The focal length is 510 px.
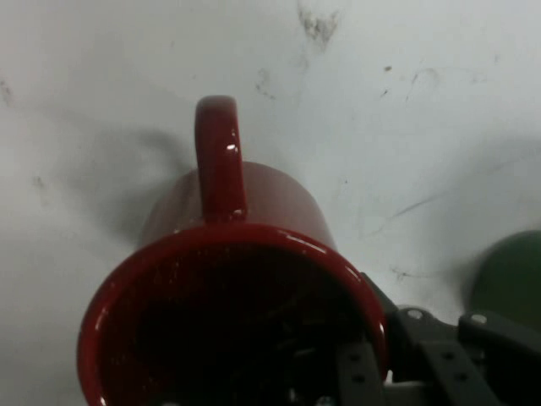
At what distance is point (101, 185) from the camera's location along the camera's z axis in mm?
242

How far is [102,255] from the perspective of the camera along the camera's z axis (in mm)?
251

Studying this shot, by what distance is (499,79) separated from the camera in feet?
0.82

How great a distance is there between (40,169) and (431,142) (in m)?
0.19

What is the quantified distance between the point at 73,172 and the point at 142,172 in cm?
3.1

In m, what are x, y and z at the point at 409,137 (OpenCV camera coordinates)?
(0.069, -0.032, 0.255)

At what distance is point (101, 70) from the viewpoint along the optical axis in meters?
0.23

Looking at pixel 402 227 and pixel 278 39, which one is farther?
pixel 402 227

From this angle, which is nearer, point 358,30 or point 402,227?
point 358,30

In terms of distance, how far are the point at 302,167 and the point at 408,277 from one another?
8.5 cm

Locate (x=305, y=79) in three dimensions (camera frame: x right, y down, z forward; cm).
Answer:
(1.6, -5.8, 24.1)

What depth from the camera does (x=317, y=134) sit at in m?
0.25

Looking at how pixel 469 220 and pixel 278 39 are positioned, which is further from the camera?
pixel 469 220

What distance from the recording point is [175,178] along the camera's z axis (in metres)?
0.24

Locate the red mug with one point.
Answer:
[245, 255]

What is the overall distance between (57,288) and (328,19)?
0.599ft

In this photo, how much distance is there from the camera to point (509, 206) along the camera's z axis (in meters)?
0.27

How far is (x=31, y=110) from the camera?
0.23 m
